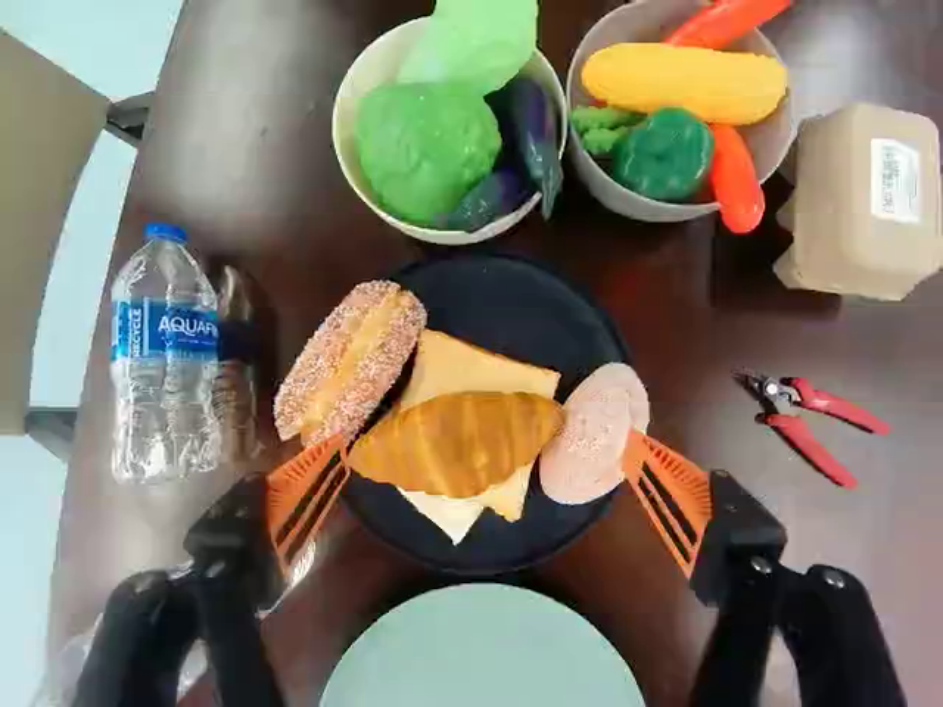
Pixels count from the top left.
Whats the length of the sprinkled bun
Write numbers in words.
five inches

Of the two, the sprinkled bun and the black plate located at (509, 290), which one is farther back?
the black plate

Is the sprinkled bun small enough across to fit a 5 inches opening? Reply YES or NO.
YES

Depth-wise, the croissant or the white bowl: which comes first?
the croissant

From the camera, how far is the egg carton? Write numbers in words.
nine inches

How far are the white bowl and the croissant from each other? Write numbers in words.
eight inches

